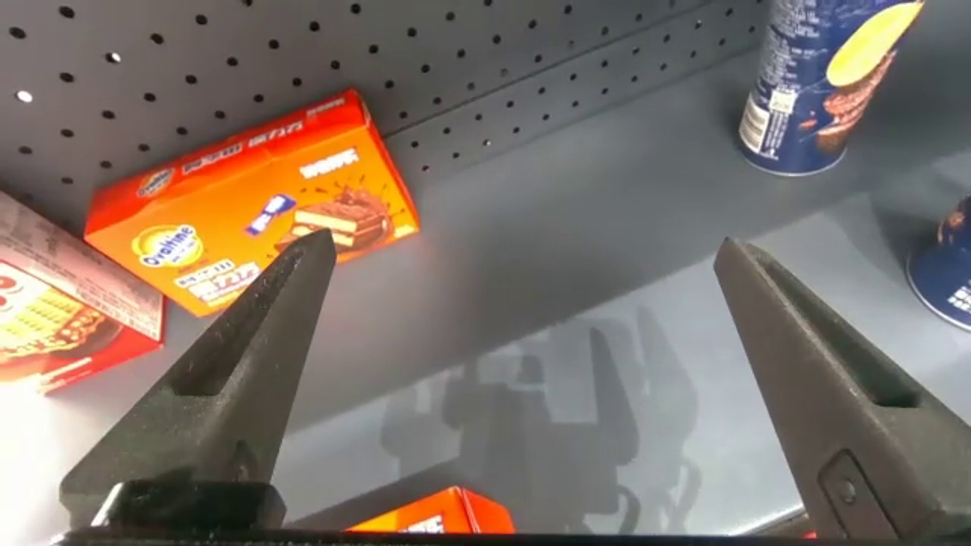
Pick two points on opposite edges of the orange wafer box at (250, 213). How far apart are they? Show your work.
Physical size ≈ 18.0 cm
Edge pixels: (122, 265), (388, 159)
Apparent size = √((388 − 122)² + (265 − 159)²) = 286 px
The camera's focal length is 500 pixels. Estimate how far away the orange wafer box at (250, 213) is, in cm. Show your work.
Distance = focal length × physical size ÷ apparent size = 500 × 18.0 ÷ 286 = 31.5 cm
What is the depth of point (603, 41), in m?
0.340
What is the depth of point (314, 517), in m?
0.273
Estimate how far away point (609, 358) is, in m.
0.287
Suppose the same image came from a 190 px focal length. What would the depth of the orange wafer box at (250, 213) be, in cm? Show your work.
Distance = focal length × physical size ÷ apparent size = 190 × 18.0 ÷ 286 = 12.0 cm
